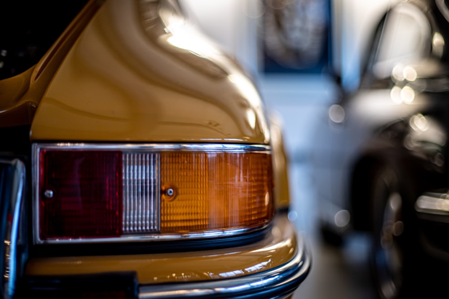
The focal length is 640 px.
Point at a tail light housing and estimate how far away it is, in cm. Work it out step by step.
Location: (149, 192)
Opposite edges: (34, 195), (271, 188)
Size in the image = sqrt((271 - 34)^2 + (195 - 188)^2) = 237 px
Real size: about 26.5 cm
Depth = focal length * real size / size in the image = 640 * 26.5 / 237 = 71.6 cm
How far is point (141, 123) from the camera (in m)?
0.702
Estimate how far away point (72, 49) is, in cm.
75.0
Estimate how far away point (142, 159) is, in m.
0.708
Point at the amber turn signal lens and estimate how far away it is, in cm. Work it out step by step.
Location: (215, 190)
Opposite edges: (162, 194), (271, 186)
Size in the image = sqrt((271 - 162)^2 + (194 - 186)^2) = 109 px
Real size: about 12.7 cm
Depth = focal length * real size / size in the image = 640 * 12.7 / 109 = 74.6 cm
